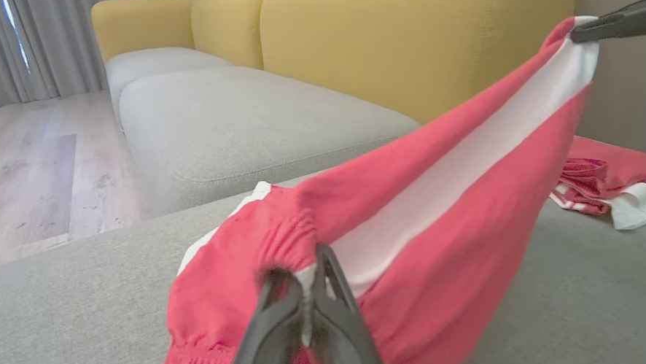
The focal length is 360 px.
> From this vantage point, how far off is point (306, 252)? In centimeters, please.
about 9.0 centimeters
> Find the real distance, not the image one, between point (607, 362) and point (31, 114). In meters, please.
about 3.168 meters
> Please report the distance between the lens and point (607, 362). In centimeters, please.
about 20.7 centimeters
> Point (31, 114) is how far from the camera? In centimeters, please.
about 240.4 centimeters
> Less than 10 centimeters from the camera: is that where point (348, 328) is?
yes
